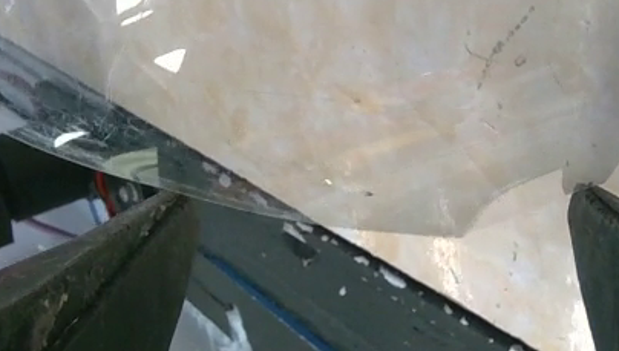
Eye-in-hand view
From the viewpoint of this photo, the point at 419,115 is 21.2 cm away.
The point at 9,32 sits 63.5 cm from the camera.
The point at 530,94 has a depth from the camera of 17.1 cm.
